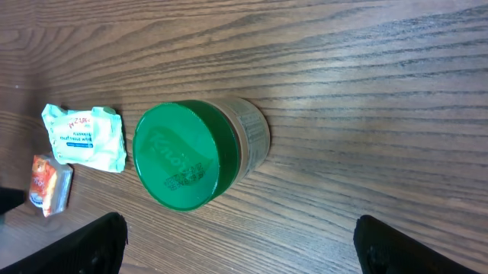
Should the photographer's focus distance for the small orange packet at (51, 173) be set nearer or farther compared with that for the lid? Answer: farther
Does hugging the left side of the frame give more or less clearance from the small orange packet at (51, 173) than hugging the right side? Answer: less
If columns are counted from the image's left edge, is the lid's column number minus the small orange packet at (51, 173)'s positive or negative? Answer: positive
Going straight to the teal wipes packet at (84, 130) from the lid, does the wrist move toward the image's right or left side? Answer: left
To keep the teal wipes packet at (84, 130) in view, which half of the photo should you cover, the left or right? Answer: right
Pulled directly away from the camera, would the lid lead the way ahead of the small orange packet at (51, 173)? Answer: no
